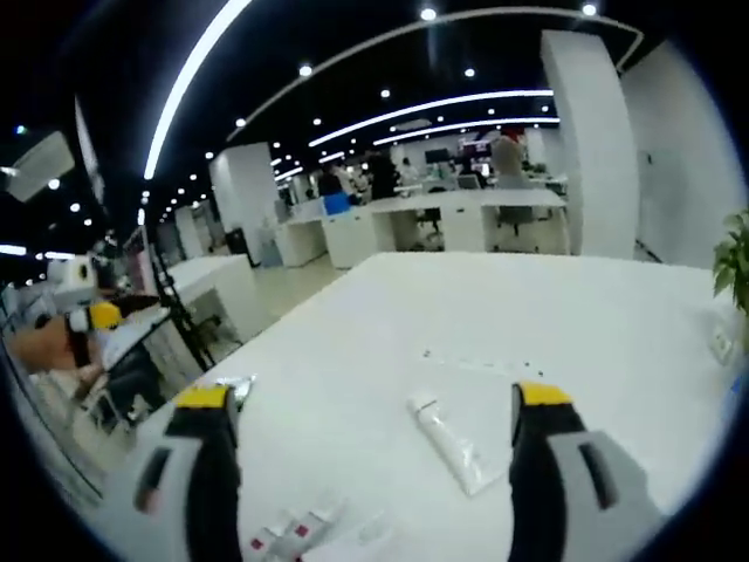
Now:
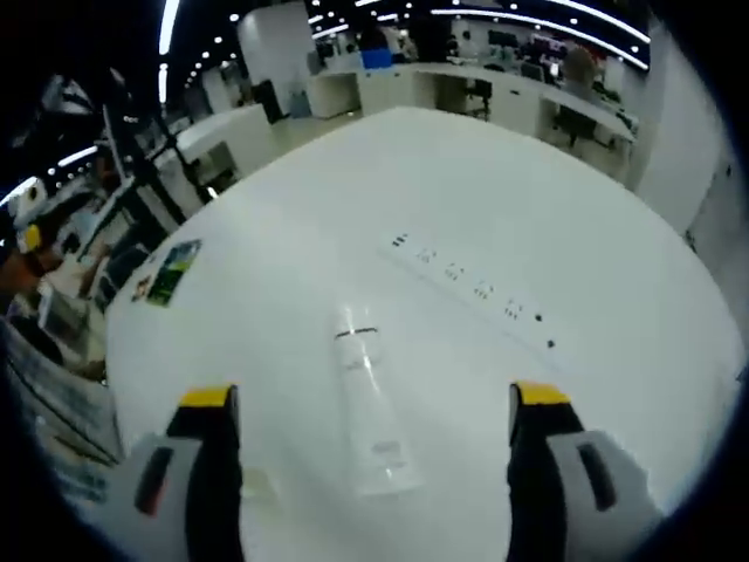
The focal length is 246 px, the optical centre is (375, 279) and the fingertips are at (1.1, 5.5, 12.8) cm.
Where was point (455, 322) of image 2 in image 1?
[481, 383]
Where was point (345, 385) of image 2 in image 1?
[432, 436]
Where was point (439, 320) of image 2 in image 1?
[471, 385]
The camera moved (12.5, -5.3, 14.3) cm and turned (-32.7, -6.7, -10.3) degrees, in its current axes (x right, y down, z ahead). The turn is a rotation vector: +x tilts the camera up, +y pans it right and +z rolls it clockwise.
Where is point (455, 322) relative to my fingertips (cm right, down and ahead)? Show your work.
Match in image 1: (481, 383)
Lens distortion: too large to triangulate
Estimated depth ≈ 24.1 cm
Right of the camera ≈ 8.3 cm
Down from the camera ≈ 4.5 cm
From the fingertips = (right, down, depth) - fingertips = (8.3, 4.5, 24.1) - (1.1, 5.5, 12.8) = (7.2, -1.0, 11.3) cm
Between the fingers? no
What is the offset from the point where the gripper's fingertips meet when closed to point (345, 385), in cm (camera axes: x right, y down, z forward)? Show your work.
Match in image 1: (432, 436)
Lens distortion: too large to triangulate
Estimated depth ≈ 21.6 cm
Right of the camera ≈ -2.8 cm
Down from the camera ≈ 10.1 cm
From the fingertips = (right, down, depth) - fingertips = (-2.8, 10.1, 21.6) - (1.1, 5.5, 12.8) = (-3.9, 4.6, 8.8) cm
Between the fingers? no
